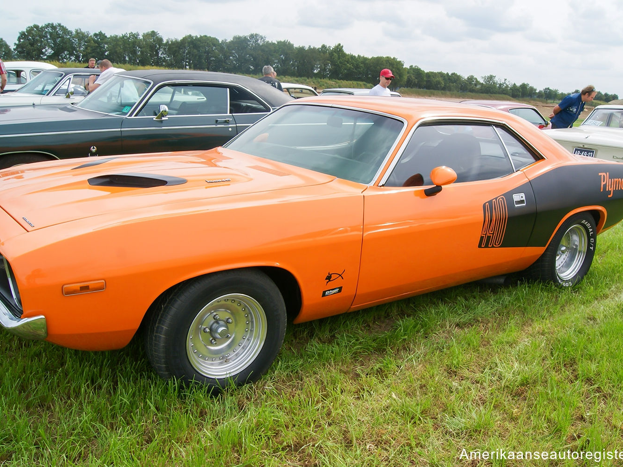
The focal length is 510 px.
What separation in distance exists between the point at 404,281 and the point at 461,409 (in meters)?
0.74

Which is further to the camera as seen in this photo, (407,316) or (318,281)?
(407,316)

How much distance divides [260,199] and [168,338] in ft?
2.44

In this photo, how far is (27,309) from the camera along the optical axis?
183cm

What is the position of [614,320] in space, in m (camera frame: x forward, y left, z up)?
(3.29, -1.94, -0.56)

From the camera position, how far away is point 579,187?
3.62 m

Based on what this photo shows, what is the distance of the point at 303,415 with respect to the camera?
2.27m

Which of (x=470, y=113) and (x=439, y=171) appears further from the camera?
(x=470, y=113)

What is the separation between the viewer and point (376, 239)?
261cm

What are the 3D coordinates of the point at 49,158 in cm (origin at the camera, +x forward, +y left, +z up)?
(475, 247, 71)

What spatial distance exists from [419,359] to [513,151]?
161cm

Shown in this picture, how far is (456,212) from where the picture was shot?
2.94 metres

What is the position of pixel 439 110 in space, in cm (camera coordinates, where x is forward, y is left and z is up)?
(322, -81, 78)

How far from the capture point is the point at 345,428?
7.30 feet

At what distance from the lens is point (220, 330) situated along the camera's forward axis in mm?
2292

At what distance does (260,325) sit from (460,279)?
4.62 feet

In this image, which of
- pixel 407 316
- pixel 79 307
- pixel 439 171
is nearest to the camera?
pixel 79 307

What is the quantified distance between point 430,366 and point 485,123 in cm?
169

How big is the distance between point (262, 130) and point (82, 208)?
1.68 metres

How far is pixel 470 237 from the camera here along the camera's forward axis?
3.02m

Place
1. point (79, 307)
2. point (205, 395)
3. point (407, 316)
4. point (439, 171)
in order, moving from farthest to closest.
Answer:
1. point (407, 316)
2. point (439, 171)
3. point (205, 395)
4. point (79, 307)

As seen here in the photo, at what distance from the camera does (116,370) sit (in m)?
2.42

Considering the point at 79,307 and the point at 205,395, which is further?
the point at 205,395
